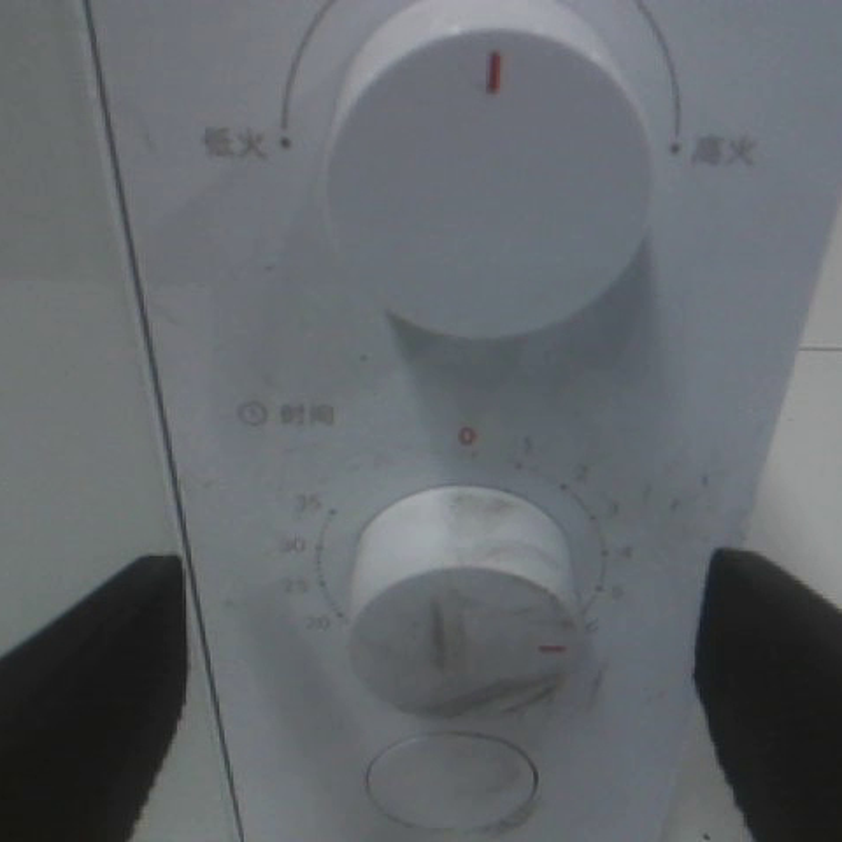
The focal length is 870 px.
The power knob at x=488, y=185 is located 0.058m from the end effector's fingertips.
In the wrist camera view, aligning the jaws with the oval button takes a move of 0.002m to the right and 0.075m down.
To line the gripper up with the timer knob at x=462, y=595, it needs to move 0.003m to the right.
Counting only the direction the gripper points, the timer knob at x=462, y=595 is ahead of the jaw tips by 0.014m.
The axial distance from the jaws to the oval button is 0.046m.
